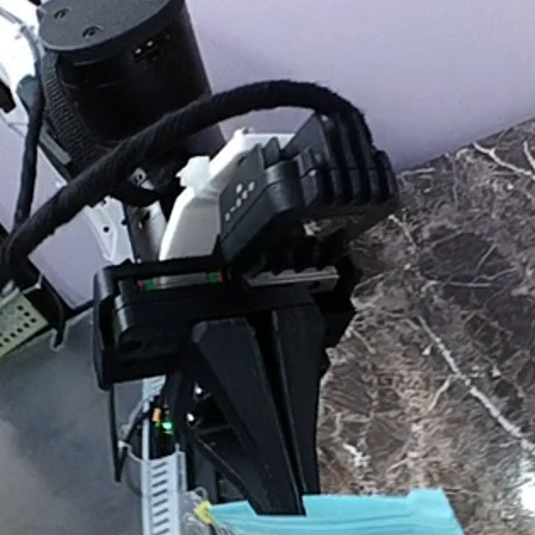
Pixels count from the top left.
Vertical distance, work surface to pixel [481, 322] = 0mm
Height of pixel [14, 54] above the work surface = 377mm
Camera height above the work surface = 391mm
